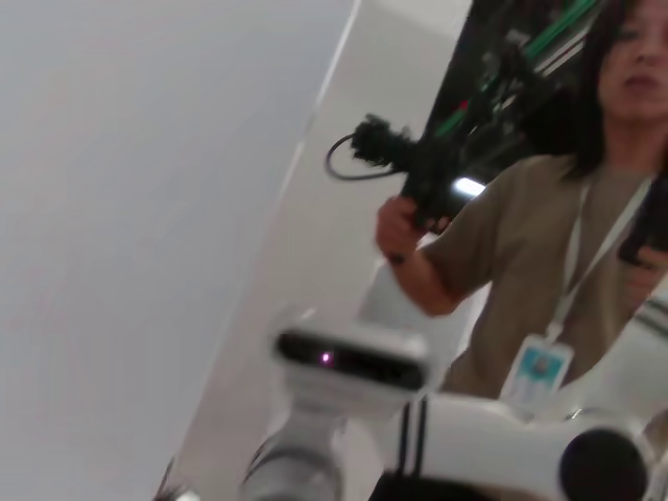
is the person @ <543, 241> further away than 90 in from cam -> Nope.
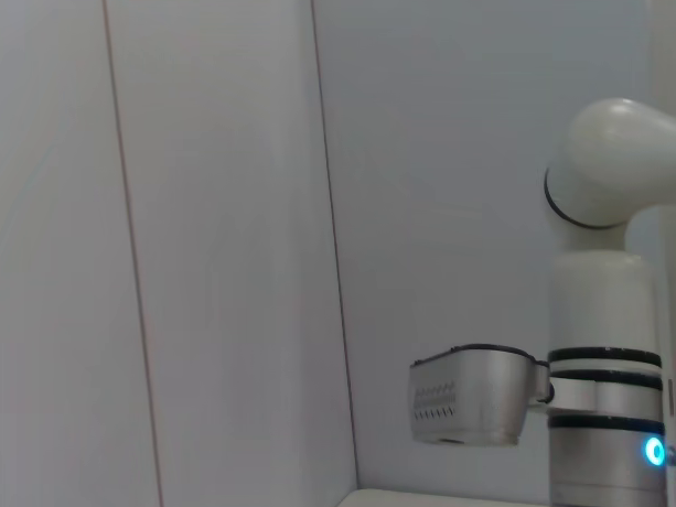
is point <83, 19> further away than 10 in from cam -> Yep.
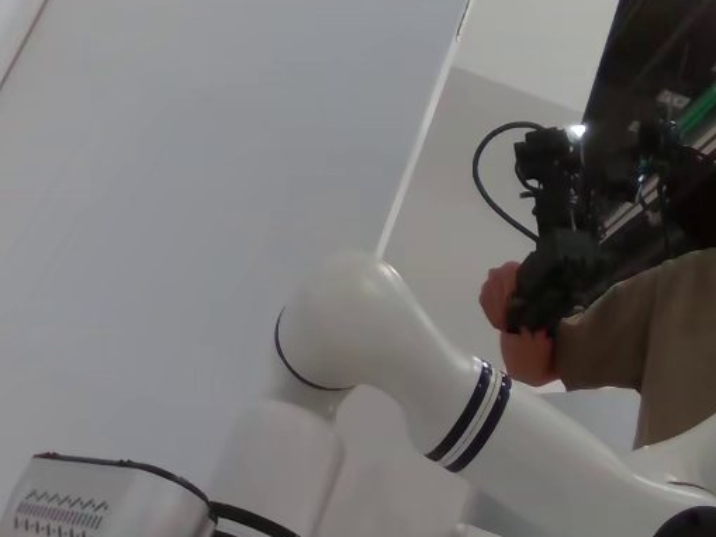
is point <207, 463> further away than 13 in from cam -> Yep.
